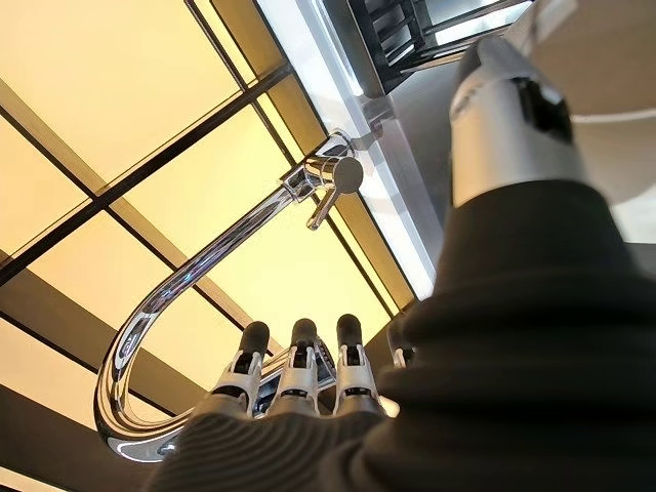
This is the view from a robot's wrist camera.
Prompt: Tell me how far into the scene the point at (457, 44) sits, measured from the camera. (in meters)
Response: I'd estimate 0.333 meters.

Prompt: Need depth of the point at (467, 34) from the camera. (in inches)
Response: The depth is 12.9 inches.

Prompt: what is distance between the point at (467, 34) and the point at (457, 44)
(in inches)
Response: Approximately 0.5 inches.

